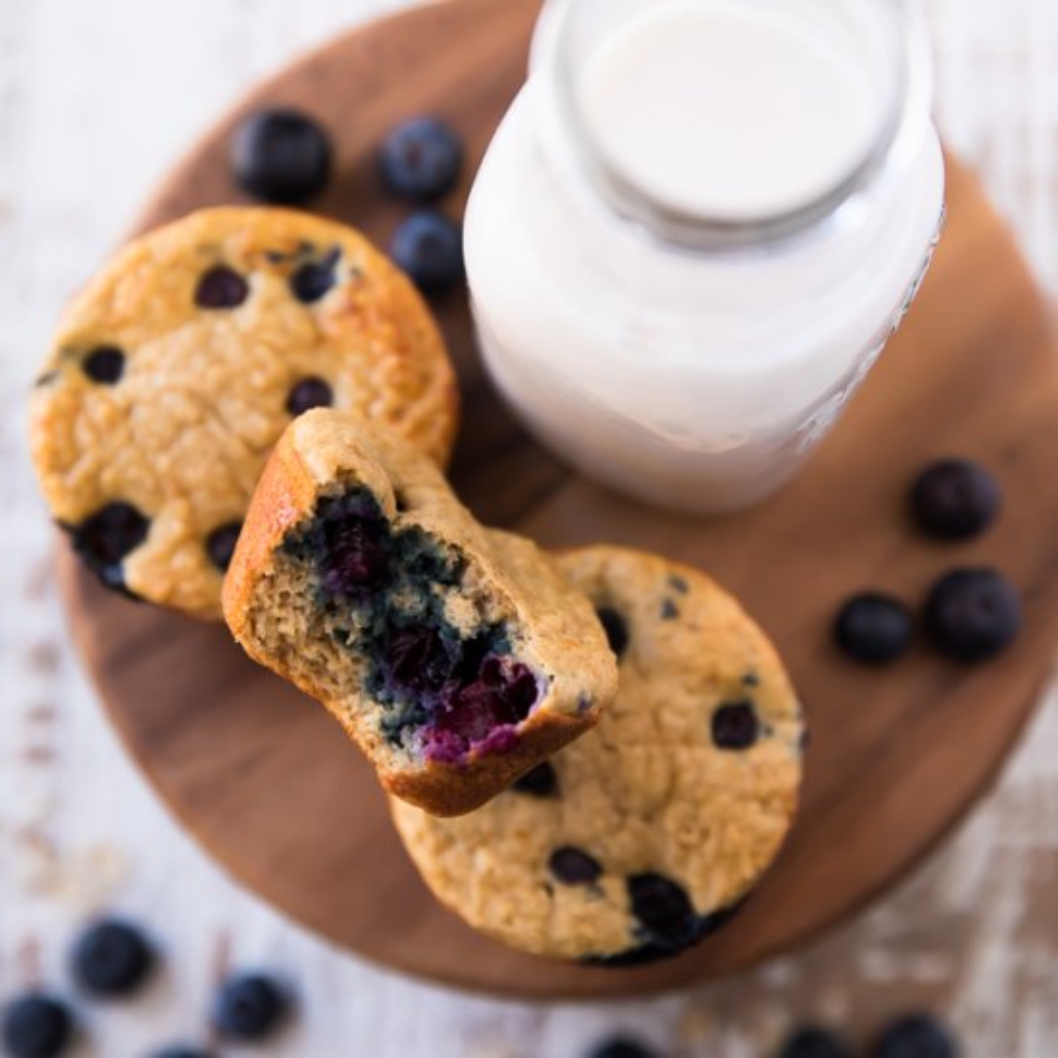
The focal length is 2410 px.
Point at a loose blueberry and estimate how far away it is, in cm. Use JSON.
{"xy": [972, 614], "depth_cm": 38.5}
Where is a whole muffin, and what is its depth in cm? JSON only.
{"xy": [220, 385], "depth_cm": 37.3}
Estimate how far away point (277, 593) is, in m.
0.33
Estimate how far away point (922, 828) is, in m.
0.39
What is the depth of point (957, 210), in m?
0.40
